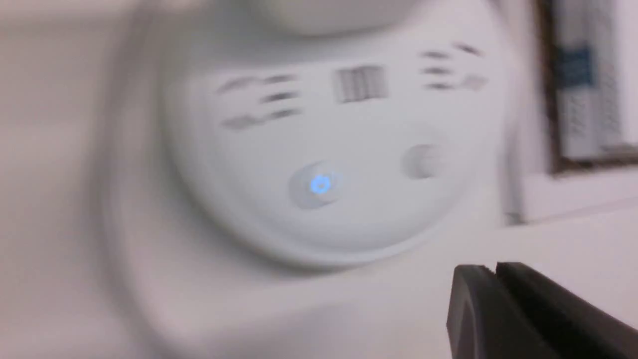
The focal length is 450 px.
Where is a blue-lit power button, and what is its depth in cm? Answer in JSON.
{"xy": [317, 180], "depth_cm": 17.4}
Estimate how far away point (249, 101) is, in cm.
16.9
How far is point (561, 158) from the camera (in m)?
0.240
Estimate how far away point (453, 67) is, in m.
0.194
